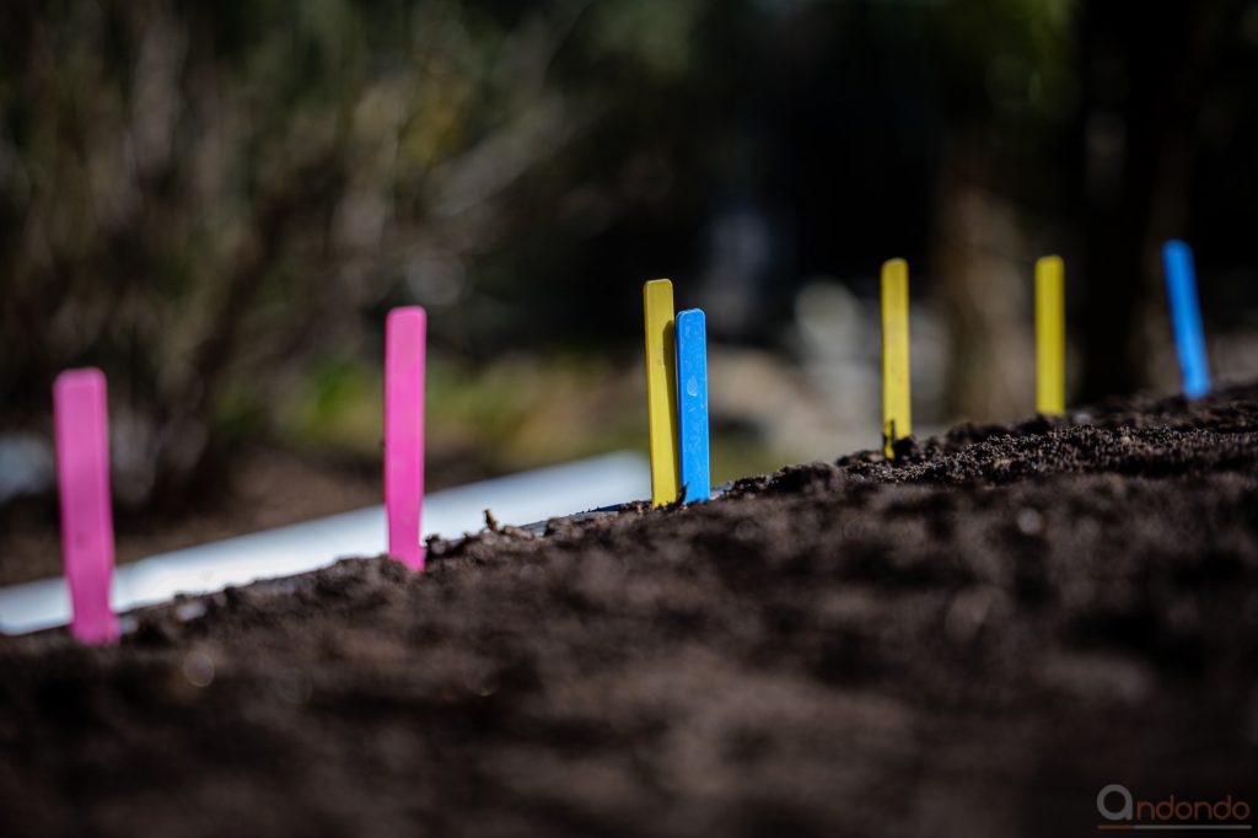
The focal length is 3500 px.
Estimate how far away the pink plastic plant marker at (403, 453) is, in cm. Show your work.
Opposite edges: (408, 305), (404, 564)
True span across the line of sight ≈ 9.7 cm
Span in pixels = √((408 − 404)² + (564 − 305)²) = 259 px
Depth = focal length × true span / span in pixels = 3500 × 9.7 / 259 = 131.1 cm
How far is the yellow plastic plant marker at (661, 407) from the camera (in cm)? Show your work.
Opposite edges: (658, 280), (664, 505)
True span across the line of sight ≈ 8.7 cm
Span in pixels = √((664 − 658)² + (505 − 280)²) = 225 px
Depth = focal length × true span / span in pixels = 3500 × 8.7 / 225 = 135.3 cm
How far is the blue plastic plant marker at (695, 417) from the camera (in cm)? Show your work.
Opposite edges: (689, 309), (695, 502)
True span across the line of sight ≈ 7.4 cm
Span in pixels = √((695 − 689)² + (502 − 309)²) = 193 px
Depth = focal length × true span / span in pixels = 3500 × 7.4 / 193 = 134.2 cm
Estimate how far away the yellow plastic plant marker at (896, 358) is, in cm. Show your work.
Opposite edges: (889, 260), (892, 456)
True span across the line of sight ≈ 8.0 cm
Span in pixels = √((892 − 889)² + (456 − 260)²) = 196 px
Depth = focal length × true span / span in pixels = 3500 × 8.0 / 196 = 142.9 cm
